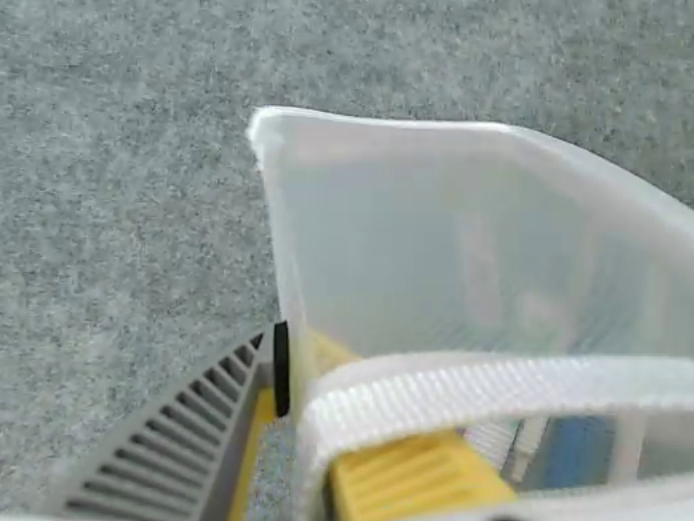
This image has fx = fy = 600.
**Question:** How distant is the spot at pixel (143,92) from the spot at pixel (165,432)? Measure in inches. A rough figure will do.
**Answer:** 9

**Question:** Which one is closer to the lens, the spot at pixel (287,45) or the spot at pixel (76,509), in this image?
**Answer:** spot at pixel (76,509)

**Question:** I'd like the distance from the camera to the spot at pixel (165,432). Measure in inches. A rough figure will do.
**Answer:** 3

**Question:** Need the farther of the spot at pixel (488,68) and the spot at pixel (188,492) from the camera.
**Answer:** spot at pixel (488,68)

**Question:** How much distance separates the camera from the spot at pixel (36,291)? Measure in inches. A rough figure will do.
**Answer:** 10

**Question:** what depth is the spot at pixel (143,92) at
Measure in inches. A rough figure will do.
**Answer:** 11

